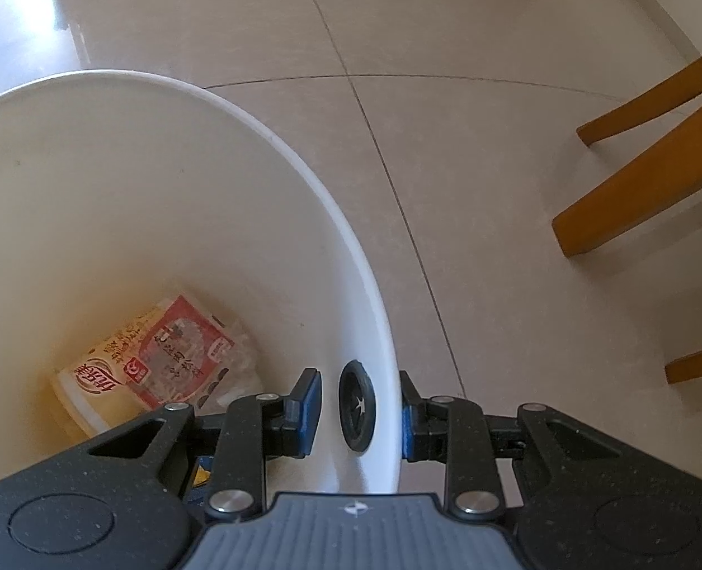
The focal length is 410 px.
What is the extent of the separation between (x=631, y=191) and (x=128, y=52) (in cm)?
68.4

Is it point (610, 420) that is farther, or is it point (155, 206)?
point (610, 420)

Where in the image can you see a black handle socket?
(357, 407)

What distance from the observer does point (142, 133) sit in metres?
0.157

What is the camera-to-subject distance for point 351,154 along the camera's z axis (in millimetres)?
497

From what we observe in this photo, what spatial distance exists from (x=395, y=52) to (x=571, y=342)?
1.627 feet

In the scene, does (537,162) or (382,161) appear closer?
(382,161)

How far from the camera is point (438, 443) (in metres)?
0.092

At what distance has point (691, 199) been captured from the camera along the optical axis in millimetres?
703

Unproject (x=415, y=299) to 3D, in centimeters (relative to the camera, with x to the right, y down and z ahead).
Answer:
(7.0, 1.5, 45.5)

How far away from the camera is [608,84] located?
0.756 m

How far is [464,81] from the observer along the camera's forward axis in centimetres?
60.3

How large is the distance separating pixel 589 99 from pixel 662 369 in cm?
54.2

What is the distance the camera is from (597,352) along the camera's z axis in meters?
0.497

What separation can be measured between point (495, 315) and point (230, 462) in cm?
44.7

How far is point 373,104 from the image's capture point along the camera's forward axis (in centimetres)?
53.5

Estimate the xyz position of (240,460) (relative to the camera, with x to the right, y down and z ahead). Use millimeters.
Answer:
(-20, 32, 71)
